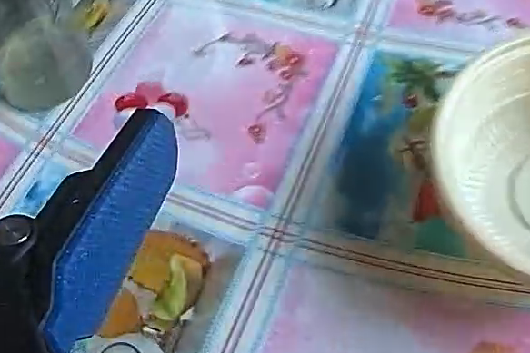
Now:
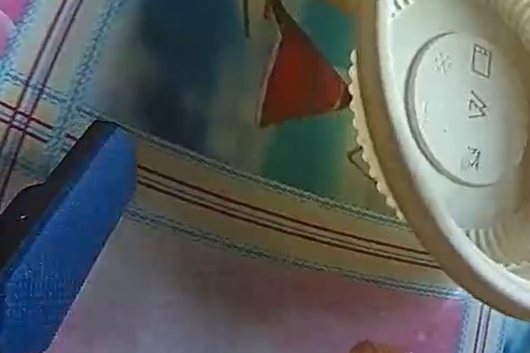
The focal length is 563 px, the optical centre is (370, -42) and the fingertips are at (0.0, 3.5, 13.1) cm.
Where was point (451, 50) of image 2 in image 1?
out of view
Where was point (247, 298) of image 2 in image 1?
[405, 315]
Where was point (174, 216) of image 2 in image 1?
[360, 272]
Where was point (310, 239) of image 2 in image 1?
[447, 280]
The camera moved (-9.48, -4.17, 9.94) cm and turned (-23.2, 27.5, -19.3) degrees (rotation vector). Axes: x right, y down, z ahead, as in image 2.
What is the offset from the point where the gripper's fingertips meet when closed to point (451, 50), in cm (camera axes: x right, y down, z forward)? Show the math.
Match in image 1: out of view, so can't triangulate
Depth ≈ 19.3 cm
Right of the camera = (x - centre x) * depth / focal length = (451 - 370) * 19.3 / 563 = 2.8 cm
Down from the camera = (y - centre y) * depth / focal length = (50 - (-42)) * 19.3 / 563 = 3.2 cm
From the fingertips = (right, down, depth) - fingertips = (2.8, 3.2, 19.3) - (0.0, 3.5, 13.1) = (2.8, -0.3, 6.2) cm
Would closing now pinch that exact spot? no
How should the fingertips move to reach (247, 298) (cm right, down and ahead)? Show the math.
Match in image 1: (405, 315)
Lens distortion: too large to triangulate
Depth ≈ 12.0 cm
Right of the camera ≈ -3.1 cm
Down from the camera ≈ 8.5 cm
From the fingertips = (right, down, depth) - fingertips = (-3.1, 8.5, 12.0) - (0.0, 3.5, 13.1) = (-3.1, 5.0, -1.1) cm
Would closing now pinch that exact spot? no
